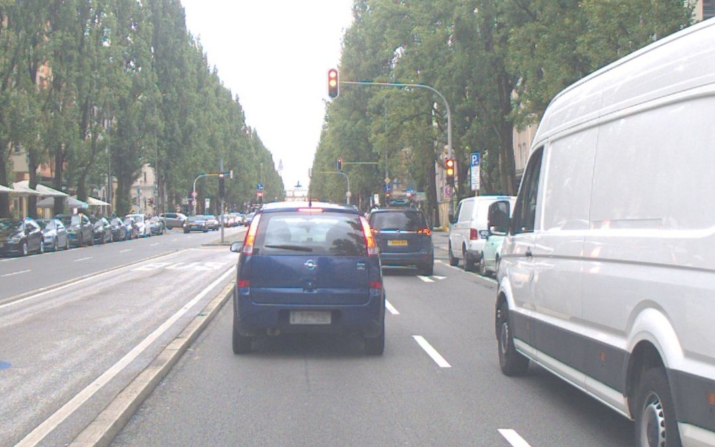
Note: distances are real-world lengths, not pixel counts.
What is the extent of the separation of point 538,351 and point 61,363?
14.3 feet

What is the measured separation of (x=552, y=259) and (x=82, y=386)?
387cm

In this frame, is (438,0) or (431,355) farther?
(438,0)

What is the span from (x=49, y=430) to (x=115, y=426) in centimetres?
46

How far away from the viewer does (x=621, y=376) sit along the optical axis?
681 cm

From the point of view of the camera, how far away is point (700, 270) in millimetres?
5505

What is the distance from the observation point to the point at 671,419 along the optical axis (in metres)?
5.95

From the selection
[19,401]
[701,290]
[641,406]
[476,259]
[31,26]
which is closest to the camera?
[701,290]

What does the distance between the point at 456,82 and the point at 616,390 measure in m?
50.8

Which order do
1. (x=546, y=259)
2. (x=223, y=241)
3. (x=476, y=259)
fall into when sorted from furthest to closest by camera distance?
(x=223, y=241), (x=476, y=259), (x=546, y=259)

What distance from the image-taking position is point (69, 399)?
317 inches

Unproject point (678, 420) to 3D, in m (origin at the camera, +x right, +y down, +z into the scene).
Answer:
(1.69, 0.99, 5.76)

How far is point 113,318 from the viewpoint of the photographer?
14.3 meters

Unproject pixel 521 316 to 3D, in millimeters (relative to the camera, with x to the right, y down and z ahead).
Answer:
(1516, 824, 10064)

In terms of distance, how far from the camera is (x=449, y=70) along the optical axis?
5271 cm

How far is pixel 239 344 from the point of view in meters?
11.7

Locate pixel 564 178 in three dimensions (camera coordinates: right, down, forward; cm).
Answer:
(161, -34, 849)

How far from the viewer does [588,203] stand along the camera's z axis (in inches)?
303

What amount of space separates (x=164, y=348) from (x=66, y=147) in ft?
214

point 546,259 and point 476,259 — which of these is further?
point 476,259

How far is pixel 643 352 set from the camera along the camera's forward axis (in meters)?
6.44

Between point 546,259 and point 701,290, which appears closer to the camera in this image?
point 701,290

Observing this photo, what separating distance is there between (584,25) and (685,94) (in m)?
23.7
